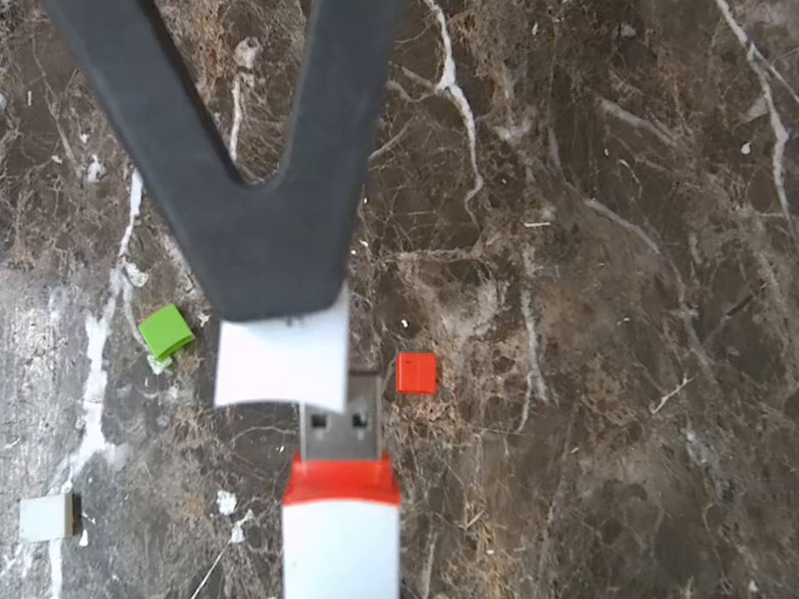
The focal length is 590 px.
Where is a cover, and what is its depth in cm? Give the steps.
Position in the image: (282, 357)
Opposite edges: (219, 342), (348, 347)
Size in pixels = sqrt((348 - 219)^2 + (347 - 342)^2) = 129 px
Actual size ≈ 1.7 cm
Distance = focal length * actual size / size in pixels = 590 * 1.7 / 129 = 7.8 cm
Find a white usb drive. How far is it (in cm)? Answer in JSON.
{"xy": [342, 581], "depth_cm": 8.9}
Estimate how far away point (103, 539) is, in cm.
23.8
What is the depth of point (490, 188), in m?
0.286
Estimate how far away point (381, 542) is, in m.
0.089
